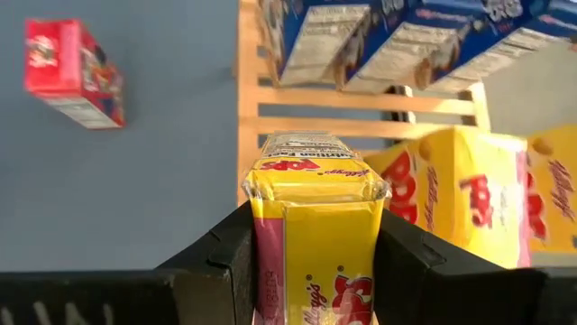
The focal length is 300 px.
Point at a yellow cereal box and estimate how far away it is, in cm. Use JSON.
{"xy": [315, 190], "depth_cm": 7.4}
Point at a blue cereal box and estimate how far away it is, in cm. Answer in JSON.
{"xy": [311, 25], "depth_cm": 17.4}
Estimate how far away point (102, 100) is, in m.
0.317
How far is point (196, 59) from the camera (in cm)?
41.9
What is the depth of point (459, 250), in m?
0.065
